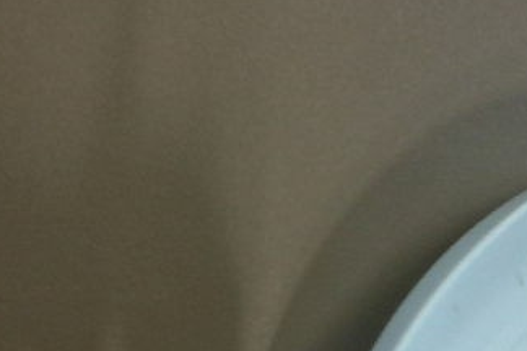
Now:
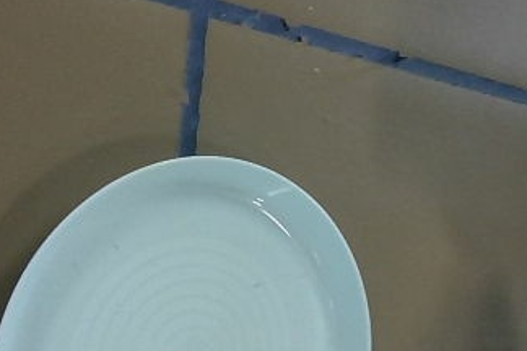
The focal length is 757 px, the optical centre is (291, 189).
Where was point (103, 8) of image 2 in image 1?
out of view
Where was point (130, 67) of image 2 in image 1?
out of view
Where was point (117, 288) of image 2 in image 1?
[513, 348]
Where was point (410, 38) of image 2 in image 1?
out of view
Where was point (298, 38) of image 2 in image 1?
out of view
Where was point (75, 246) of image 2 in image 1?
[466, 278]
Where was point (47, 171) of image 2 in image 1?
[427, 140]
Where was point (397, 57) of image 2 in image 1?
out of view
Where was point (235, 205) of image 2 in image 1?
out of view
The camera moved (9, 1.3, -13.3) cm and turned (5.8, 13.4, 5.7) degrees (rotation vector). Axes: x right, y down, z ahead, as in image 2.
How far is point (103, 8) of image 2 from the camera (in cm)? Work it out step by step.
Match in image 1: out of view, so can't triangulate
Estimated depth ≈ 32.9 cm
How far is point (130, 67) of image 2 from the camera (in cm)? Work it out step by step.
Match in image 1: out of view, so can't triangulate
Estimated depth ≈ 33.6 cm
